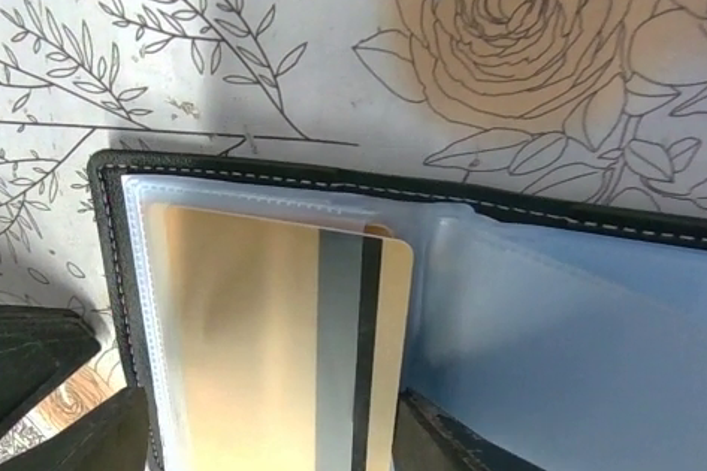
**Question:** How far must the fingertips go to be at the pale blue card at (619,391)? Reply in plain English.
**Answer:** Something like 2.8 in.

**Question:** how far from the card holder at (529,208) are the gripper tips right now
Reply in plain English.
**Answer:** Around 2.7 in to the card holder at (529,208).

**Question:** from the fingertips, is the tan card at (275,362) under 0.9 in away
**Answer:** Yes.

